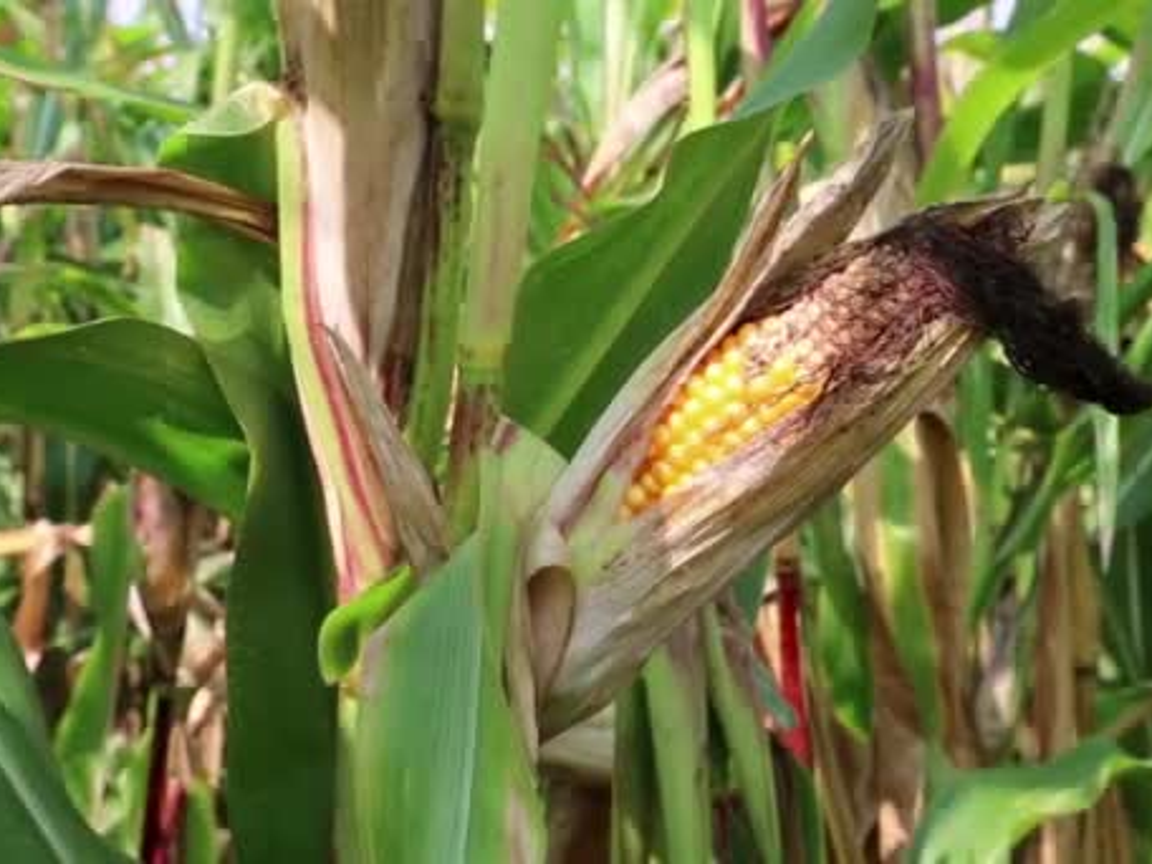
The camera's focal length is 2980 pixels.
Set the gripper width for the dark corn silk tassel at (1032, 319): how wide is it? around 2.3 centimetres
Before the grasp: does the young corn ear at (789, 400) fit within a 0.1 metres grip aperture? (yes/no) yes
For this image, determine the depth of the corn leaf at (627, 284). around 95.9 centimetres
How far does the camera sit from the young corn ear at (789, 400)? around 86.6 centimetres
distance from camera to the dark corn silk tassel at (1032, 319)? around 89.6 centimetres
